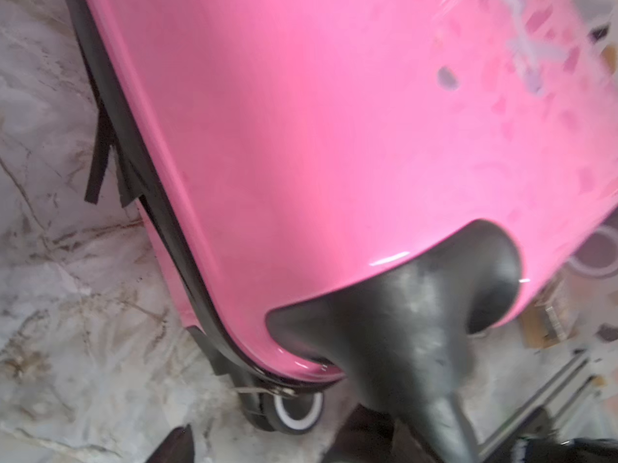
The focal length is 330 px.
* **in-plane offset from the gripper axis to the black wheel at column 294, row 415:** left: 0.1 in, then down: 4.9 in
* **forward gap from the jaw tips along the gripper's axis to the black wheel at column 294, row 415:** 4.2 in
